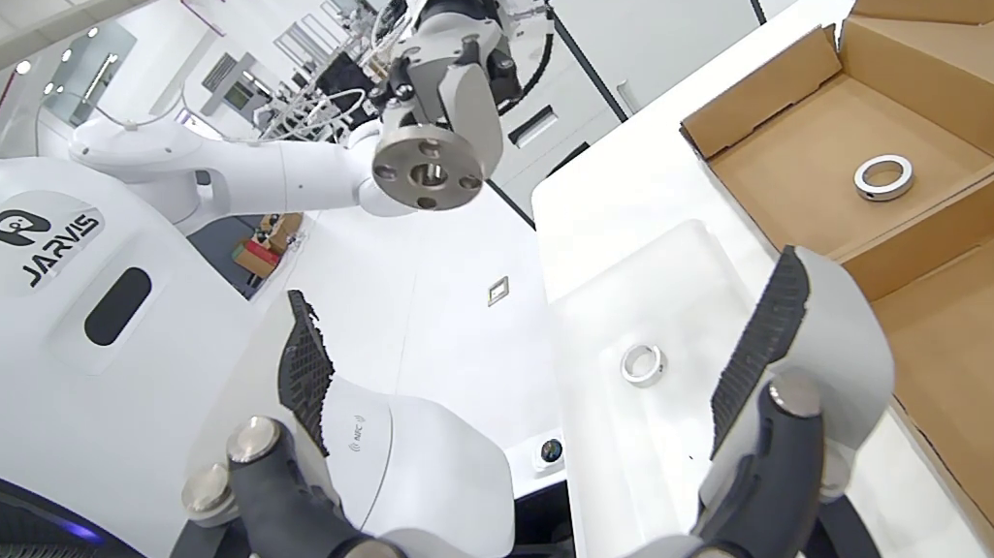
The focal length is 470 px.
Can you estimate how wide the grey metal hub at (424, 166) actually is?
5.6 centimetres
